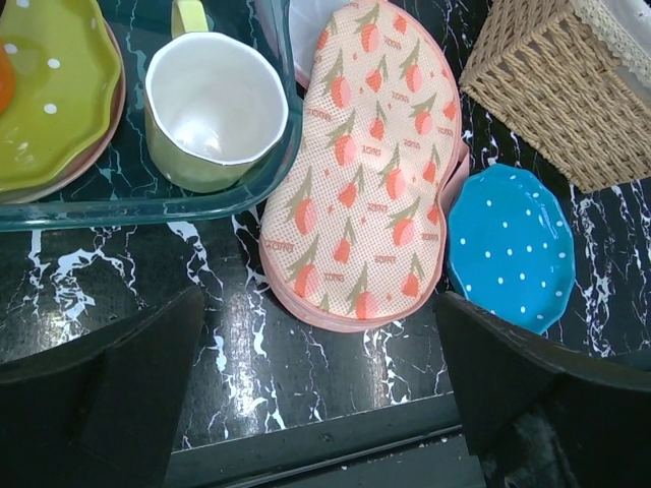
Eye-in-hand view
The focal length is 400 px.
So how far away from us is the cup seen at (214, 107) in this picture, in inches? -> 12.0 inches
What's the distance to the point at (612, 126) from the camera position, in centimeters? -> 43.7 centimeters
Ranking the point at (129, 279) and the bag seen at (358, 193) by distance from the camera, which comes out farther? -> the bag seen at (358, 193)
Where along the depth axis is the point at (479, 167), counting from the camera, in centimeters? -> 47.0 centimeters
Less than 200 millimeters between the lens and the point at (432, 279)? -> no
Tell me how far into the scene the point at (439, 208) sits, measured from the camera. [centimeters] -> 40.0 centimeters
